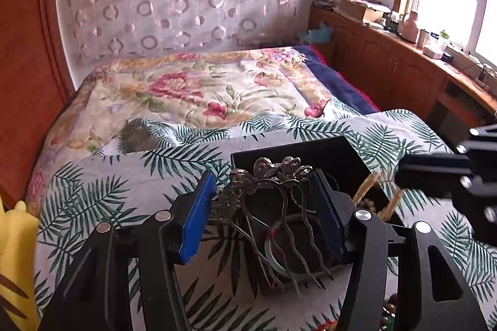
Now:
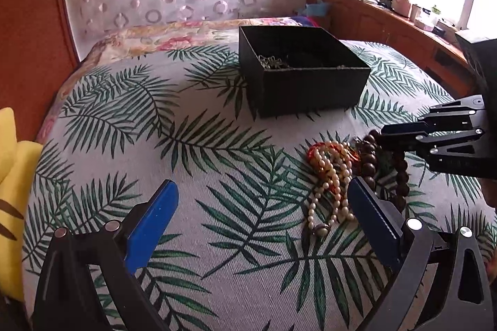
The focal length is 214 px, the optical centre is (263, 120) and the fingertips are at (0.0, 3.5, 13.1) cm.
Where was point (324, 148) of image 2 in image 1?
[333, 327]
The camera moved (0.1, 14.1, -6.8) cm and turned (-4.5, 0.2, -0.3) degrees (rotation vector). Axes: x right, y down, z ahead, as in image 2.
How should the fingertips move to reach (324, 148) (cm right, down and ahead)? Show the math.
In image 1: (333, 327)
Lens distortion: too large to triangulate
Depth ≈ 18.7 cm
Right of the camera ≈ 5.6 cm
Down from the camera ≈ 2.5 cm
From the fingertips = (right, down, depth) - fingertips = (5.6, 2.5, 18.7) - (0.0, 3.5, 13.1) = (5.6, -1.0, 5.6) cm
Between the fingers? no
